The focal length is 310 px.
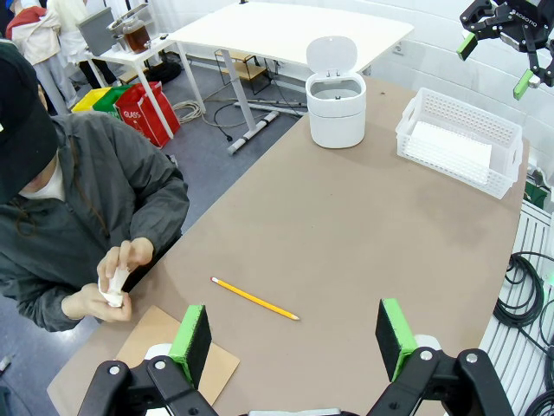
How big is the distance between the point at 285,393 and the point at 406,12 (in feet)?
5.86

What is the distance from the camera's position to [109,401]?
0.246ft

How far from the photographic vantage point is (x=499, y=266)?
47.6cm

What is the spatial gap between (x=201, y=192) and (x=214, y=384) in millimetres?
1634

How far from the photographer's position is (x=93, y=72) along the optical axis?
2.80 m

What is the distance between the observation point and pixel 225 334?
501 mm

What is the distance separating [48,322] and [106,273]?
0.25m

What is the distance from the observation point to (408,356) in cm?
9.6

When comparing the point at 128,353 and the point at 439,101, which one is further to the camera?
the point at 439,101

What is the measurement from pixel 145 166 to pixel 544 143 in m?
1.89

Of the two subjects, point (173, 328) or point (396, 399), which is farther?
point (173, 328)

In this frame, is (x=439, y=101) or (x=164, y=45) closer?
(x=439, y=101)

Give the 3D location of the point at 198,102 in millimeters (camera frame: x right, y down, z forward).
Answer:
(-638, -903, 2422)

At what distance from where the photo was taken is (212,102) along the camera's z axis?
8.576 feet

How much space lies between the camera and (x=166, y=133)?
2.34m

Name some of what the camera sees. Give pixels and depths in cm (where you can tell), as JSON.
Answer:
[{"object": "basket", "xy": [459, 100]}, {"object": "lidded bin", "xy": [336, 108], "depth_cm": 62.3}]

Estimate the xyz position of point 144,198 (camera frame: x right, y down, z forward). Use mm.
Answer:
(-288, -30, 646)

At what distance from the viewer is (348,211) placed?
0.61m
